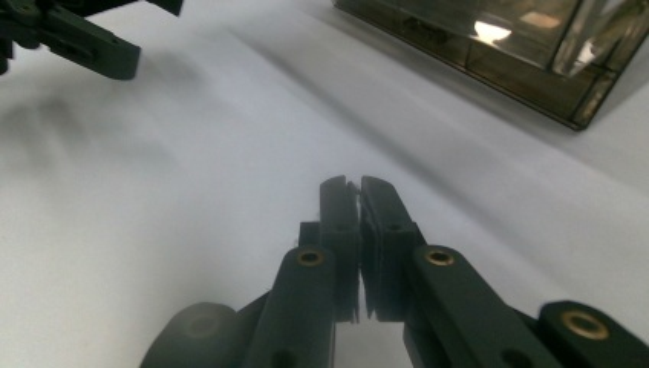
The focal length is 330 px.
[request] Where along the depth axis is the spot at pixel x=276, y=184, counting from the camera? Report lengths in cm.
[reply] About 18.4 centimeters from the camera.
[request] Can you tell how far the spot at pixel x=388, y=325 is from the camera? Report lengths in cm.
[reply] Close to 13.3 centimeters.
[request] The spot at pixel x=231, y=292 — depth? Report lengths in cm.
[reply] Looks like 14.9 centimeters.
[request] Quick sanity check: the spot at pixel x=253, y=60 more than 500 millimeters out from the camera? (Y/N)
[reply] N.
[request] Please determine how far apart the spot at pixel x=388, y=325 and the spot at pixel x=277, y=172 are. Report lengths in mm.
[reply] My estimate is 100 millimeters.
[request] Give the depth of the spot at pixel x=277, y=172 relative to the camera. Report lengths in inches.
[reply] 7.5 inches or so.
